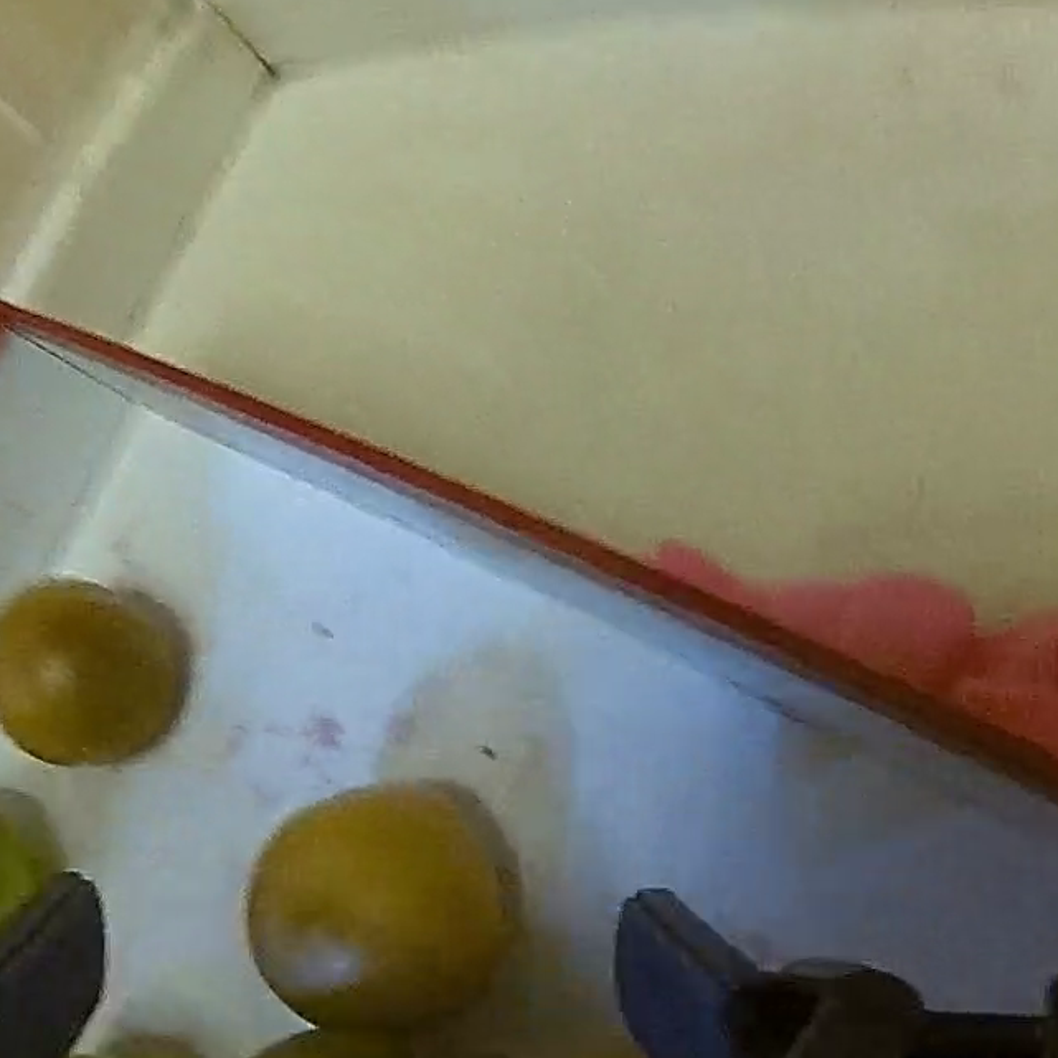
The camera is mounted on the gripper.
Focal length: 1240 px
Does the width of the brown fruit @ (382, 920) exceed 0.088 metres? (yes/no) no
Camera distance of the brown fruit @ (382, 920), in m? The brown fruit @ (382, 920) sits about 0.195 metres away.
